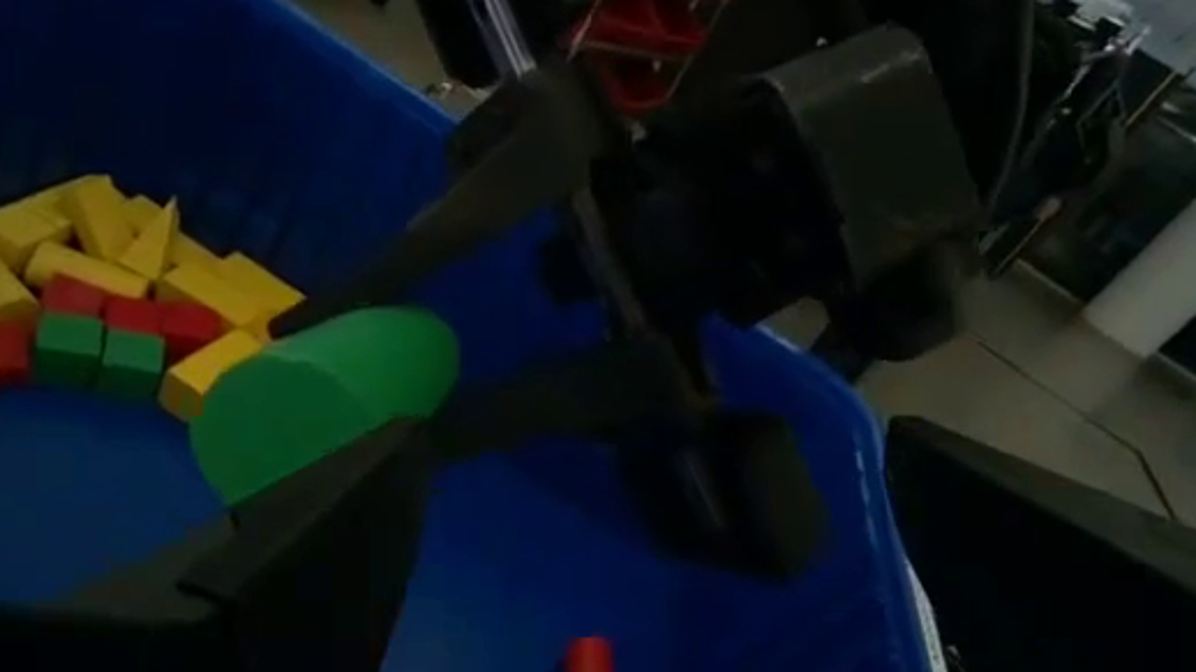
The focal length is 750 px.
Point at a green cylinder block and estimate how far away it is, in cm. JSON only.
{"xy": [363, 370], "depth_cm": 14.0}
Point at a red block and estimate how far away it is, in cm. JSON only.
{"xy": [70, 299], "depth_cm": 43.5}
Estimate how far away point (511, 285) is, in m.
0.476
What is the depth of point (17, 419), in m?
0.394
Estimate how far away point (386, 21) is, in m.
3.376
